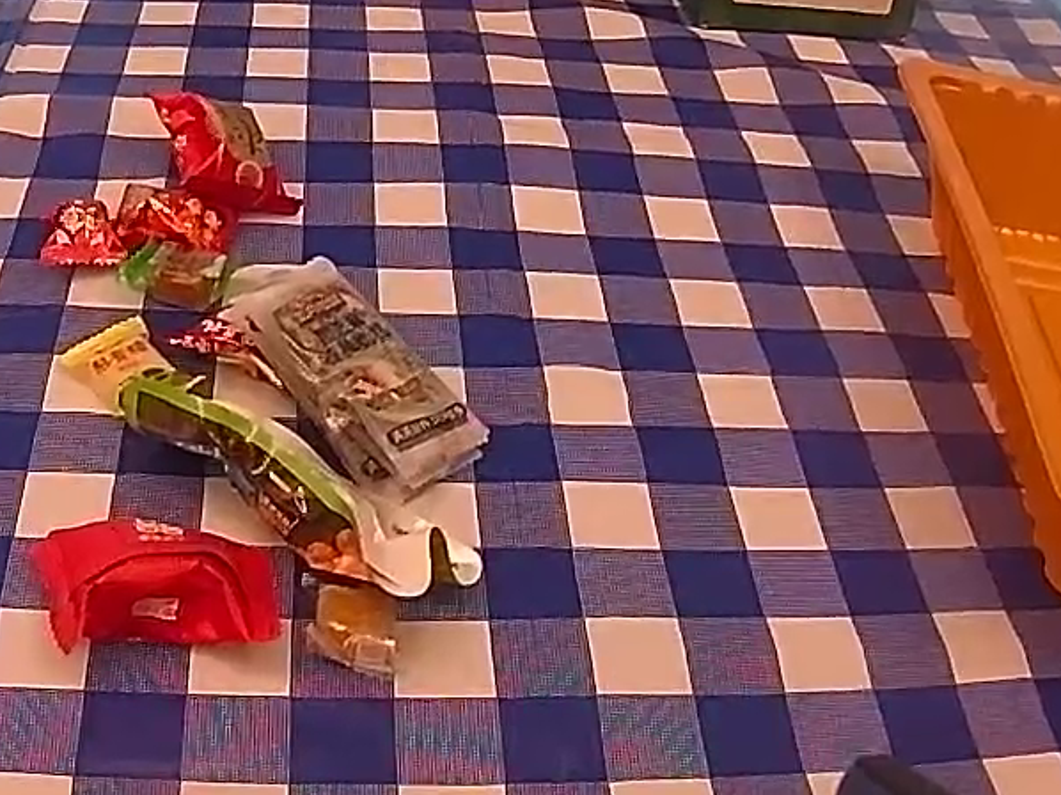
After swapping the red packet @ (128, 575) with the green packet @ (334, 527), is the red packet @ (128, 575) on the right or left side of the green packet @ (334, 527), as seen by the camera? right
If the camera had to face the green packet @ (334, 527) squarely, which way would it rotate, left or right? left
